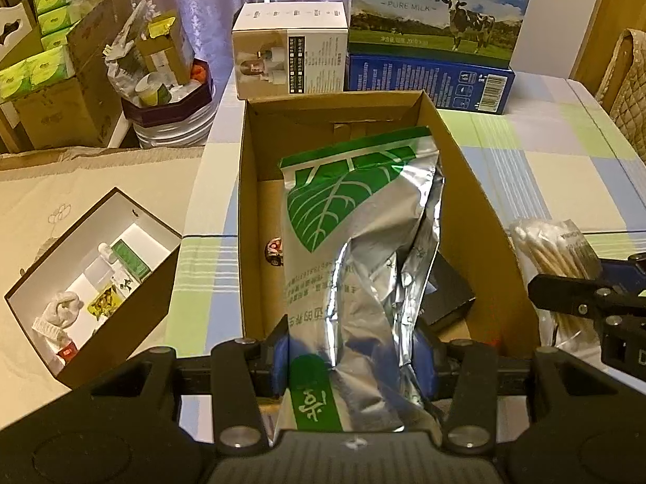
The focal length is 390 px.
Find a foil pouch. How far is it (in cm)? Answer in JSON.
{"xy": [361, 204], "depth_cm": 14.6}
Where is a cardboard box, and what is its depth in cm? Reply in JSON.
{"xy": [288, 47], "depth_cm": 55.9}
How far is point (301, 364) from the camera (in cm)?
11.9
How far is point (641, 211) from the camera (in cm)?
53.4
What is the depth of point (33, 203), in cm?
80.5
